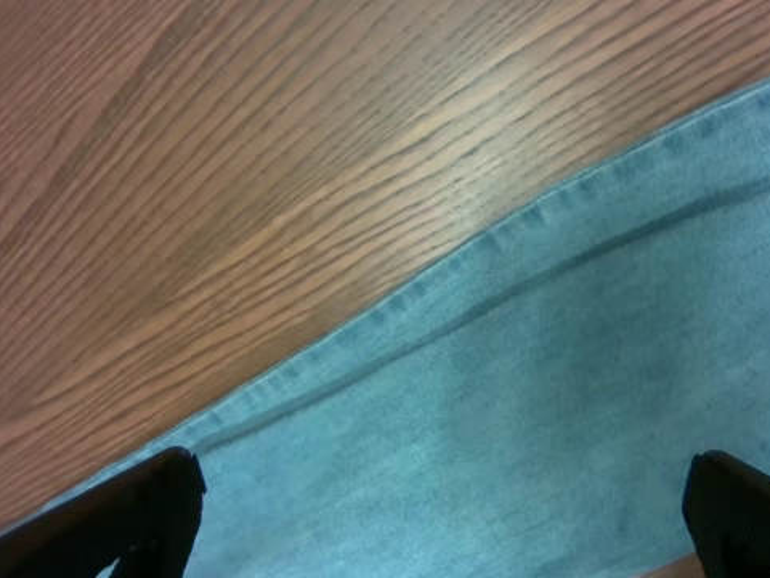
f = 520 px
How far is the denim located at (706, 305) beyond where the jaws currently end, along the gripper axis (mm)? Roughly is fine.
155mm
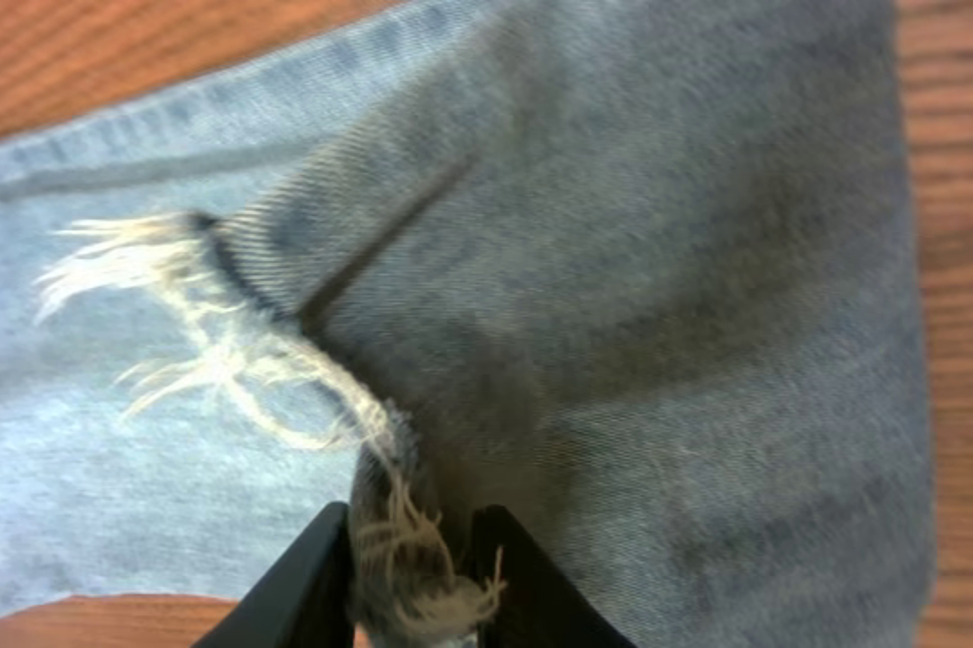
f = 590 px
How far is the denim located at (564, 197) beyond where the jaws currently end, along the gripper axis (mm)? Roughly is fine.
76mm
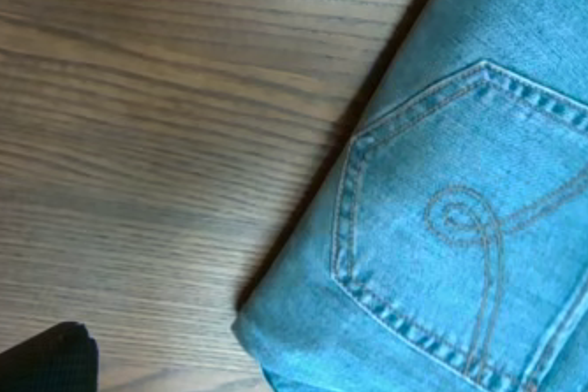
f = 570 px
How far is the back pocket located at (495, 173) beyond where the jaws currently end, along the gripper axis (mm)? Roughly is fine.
137mm
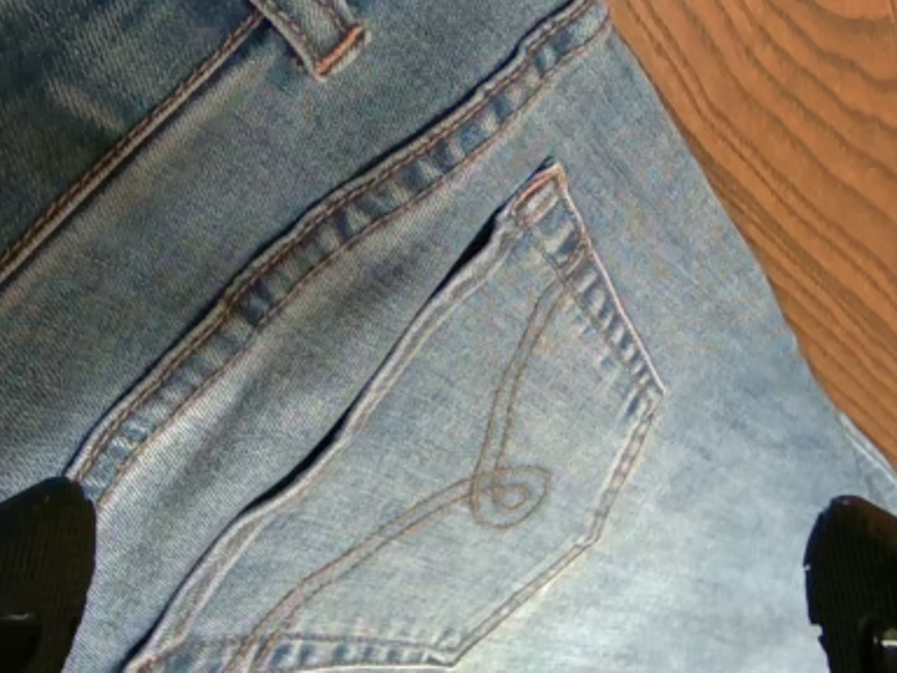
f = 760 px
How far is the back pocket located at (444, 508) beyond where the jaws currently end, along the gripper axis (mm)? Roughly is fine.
91mm
